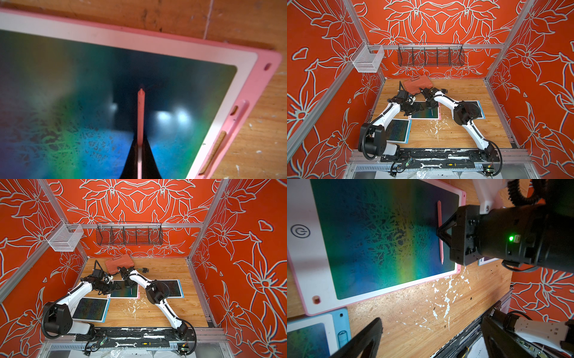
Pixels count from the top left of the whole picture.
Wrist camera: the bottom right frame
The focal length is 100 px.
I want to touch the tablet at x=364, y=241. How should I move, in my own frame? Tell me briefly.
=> That's 94 mm to the left, 54 mm up and 78 mm forward.
